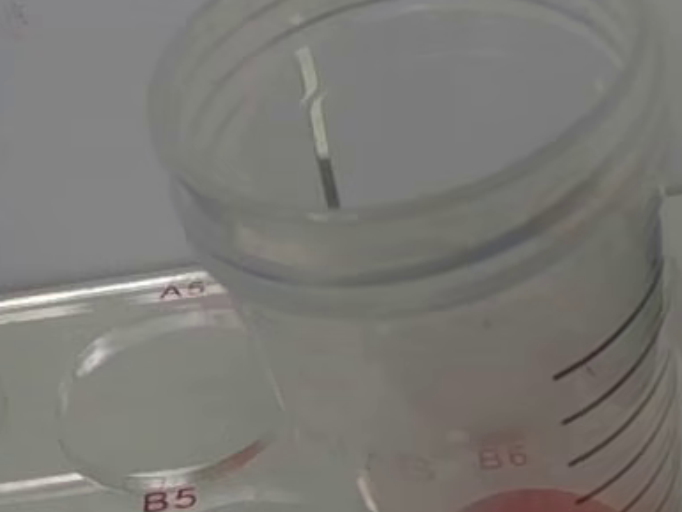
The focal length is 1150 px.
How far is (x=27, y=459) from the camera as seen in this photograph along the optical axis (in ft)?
0.810

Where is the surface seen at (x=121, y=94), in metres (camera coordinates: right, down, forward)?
(-0.050, -0.037, 0.264)

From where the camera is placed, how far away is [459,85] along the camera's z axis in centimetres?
26.7

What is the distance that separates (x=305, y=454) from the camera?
235mm

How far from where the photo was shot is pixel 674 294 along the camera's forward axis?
0.284 meters

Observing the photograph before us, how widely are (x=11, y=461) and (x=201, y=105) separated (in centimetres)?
8.9

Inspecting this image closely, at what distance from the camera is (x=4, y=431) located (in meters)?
0.255

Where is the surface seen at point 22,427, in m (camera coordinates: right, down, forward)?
(-0.071, 0.038, 0.255)

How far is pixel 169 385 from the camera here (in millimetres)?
259

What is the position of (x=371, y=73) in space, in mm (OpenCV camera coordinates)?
(7, -42, 263)

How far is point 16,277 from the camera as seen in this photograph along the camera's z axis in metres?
0.292

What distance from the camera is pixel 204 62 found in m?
0.254

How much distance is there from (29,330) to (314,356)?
3.24 inches

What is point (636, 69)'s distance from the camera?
0.884ft
